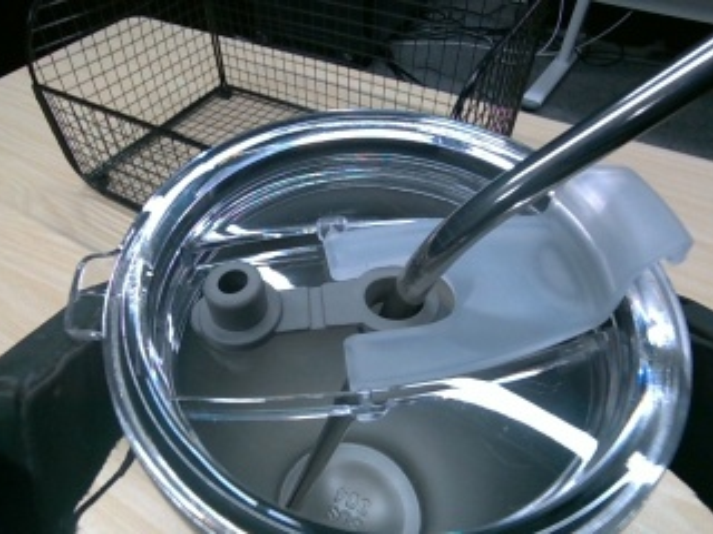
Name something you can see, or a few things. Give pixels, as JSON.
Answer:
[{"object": "metal straw", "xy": [593, 123]}, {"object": "clear lid", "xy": [393, 368]}]

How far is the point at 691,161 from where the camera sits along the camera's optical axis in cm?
46.8

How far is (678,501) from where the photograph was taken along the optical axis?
264 millimetres

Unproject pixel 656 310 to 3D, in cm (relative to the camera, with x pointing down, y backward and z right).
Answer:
(0.6, -7.4, 4.5)

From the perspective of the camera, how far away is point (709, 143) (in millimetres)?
1549

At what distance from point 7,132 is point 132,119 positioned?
0.268 metres

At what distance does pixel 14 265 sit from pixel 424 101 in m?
0.419

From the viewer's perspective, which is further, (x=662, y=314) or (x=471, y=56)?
(x=471, y=56)

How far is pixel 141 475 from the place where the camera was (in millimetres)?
258

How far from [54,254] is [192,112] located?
21.9 cm

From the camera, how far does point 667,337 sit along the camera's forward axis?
2.85 inches

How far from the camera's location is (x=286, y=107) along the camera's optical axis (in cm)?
50.8

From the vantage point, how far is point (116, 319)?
0.071 meters

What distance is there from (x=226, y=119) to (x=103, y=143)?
123 millimetres

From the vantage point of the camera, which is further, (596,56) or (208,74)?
(596,56)

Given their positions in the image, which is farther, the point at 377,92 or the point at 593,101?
the point at 593,101

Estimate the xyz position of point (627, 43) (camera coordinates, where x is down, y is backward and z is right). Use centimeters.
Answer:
(-87.7, -194.7, 105.7)

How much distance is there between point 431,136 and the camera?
0.345 ft
